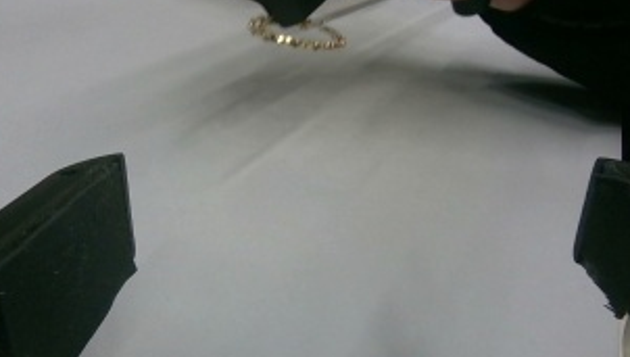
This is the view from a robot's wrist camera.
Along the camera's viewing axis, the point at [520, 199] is 9.7in out.
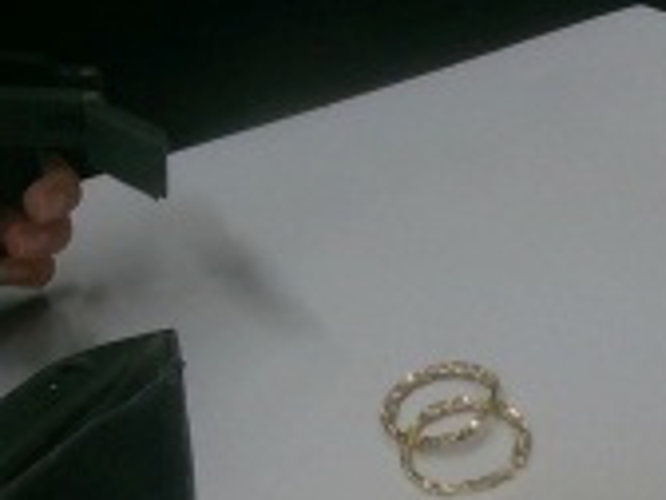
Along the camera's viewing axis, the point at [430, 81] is 22.2in out.
